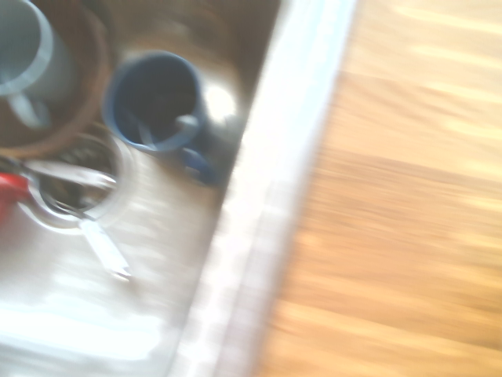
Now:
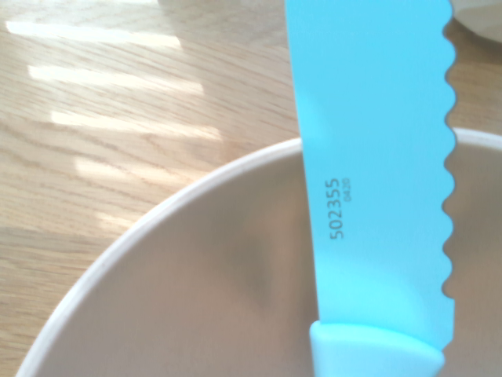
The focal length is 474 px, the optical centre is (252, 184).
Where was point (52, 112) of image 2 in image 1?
[424, 80]
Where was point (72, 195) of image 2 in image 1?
[441, 143]
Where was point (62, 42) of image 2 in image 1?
[428, 25]
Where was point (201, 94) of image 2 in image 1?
out of view
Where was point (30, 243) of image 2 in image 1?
[413, 173]
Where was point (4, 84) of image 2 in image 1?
[387, 55]
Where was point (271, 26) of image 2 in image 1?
out of view
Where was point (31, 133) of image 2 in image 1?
[409, 94]
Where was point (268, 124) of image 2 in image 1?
out of view
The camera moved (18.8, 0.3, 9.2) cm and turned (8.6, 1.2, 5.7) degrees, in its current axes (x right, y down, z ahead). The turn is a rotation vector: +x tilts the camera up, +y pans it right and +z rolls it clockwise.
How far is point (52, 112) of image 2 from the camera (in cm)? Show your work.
In image 1: (424, 80)
Lens distortion: small
Without the rotation = (424, 80) rotated by (-8.6, -1.2, -5.7) degrees = (402, 138)
Parallax in x = 402 - 52 = 350 px
Pixels from centre = 402 - 252 = 150 px
Depth = (focal length · move right - pixels from centre · move ahead) / parallax = (474 · 18.8 - 150 · 9.2) / 350 = (8911.2 - 1380) / 350 = 7531.2 / 350 = 21.5 cm
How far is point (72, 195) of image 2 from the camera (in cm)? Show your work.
In image 1: (441, 143)
Lens distortion: small
Without the rotation = (441, 143) rotated by (-8.6, -1.2, -5.7) degrees = (427, 196)
Parallax in x = 427 - 72 = 355 px
Pixels from centre = 427 - 252 = 175 px
Depth = (focal length · move right - pixels from centre · move ahead) / parallax = (474 · 18.8 - 175 · 9.2) / 355 = (8911.2 - 1610) / 355 = 7301.2 / 355 = 20.6 cm
